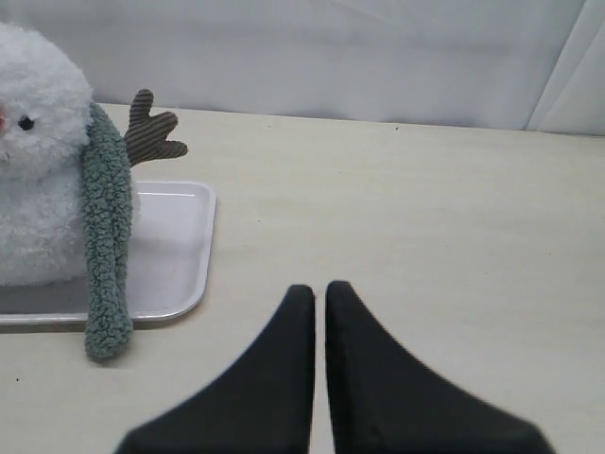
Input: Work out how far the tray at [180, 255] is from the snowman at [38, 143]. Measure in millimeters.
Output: 159 mm
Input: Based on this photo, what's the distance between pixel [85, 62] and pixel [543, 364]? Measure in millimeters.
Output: 665 mm
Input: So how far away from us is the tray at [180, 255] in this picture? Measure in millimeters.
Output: 416 mm
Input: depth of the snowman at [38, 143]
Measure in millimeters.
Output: 292 mm
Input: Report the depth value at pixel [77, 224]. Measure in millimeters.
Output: 328 mm
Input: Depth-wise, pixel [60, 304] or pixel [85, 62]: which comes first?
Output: Pixel [60, 304]
